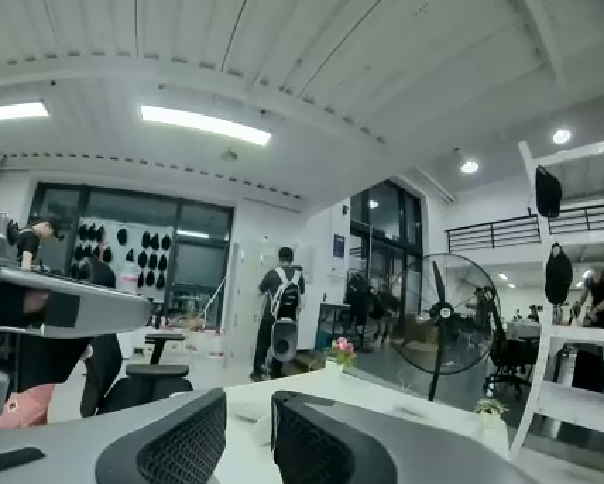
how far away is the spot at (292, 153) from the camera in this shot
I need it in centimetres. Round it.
280
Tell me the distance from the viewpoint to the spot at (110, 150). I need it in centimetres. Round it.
223
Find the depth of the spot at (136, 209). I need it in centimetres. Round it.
288
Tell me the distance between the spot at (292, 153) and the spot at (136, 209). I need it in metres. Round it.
2.62
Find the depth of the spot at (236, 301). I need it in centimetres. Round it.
273
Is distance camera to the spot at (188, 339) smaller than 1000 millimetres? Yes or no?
no
